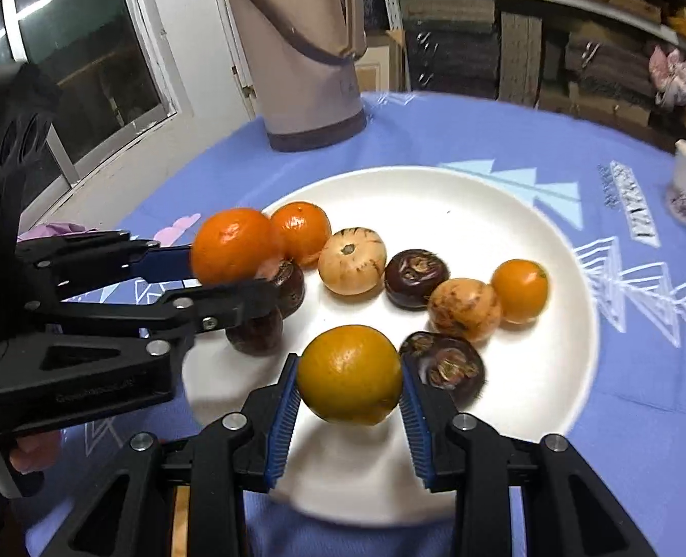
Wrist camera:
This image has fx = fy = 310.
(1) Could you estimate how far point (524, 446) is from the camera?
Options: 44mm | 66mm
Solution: 66mm
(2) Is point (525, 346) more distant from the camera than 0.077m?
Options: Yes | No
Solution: Yes
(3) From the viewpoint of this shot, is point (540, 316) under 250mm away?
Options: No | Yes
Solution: Yes
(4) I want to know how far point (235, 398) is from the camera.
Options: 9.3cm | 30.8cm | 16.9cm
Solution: 16.9cm
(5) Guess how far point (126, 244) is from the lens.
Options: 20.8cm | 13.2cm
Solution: 13.2cm
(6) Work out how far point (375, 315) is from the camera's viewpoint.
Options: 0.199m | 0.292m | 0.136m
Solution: 0.199m
